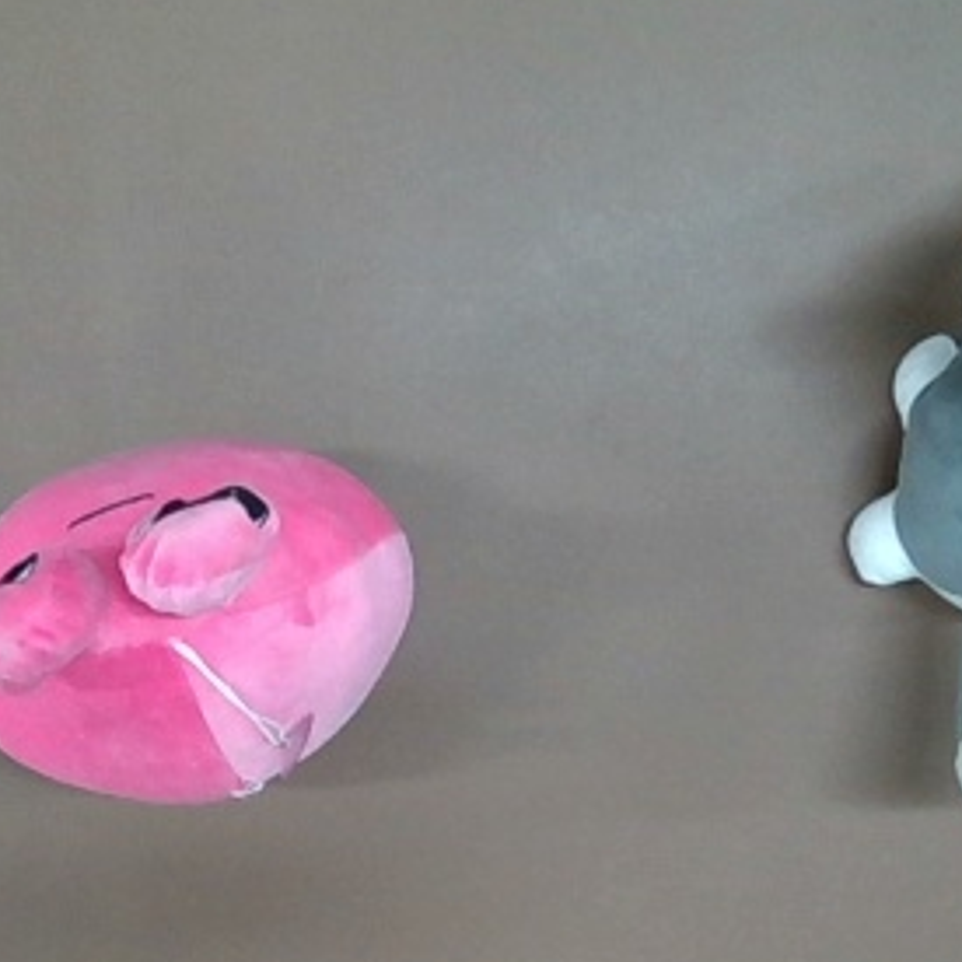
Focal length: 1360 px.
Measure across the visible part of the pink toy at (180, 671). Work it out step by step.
Physical size ≈ 14.1 cm
Endpoints: (180, 446), (180, 802)
Apparent size = 802 − 446 = 356 px
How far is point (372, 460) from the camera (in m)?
0.622
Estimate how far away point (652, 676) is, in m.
0.637
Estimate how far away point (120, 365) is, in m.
0.617
